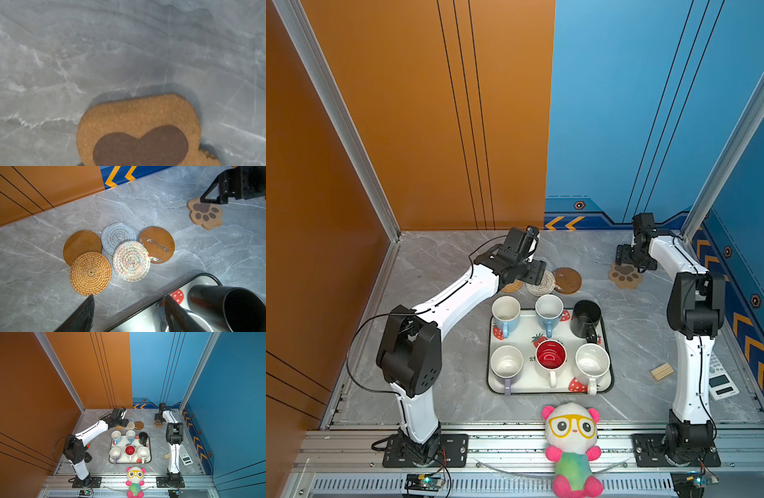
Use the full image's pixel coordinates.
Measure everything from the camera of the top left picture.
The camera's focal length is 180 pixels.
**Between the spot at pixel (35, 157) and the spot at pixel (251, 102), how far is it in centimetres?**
16.8

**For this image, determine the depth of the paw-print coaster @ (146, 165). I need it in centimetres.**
13.2

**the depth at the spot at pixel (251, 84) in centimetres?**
12.3

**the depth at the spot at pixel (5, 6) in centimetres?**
15.3

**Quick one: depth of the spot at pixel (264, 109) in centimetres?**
12.3

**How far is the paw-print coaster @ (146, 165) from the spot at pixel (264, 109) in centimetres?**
9.6

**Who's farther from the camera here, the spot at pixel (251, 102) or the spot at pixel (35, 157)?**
spot at pixel (35, 157)

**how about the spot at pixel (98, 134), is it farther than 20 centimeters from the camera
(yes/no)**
no

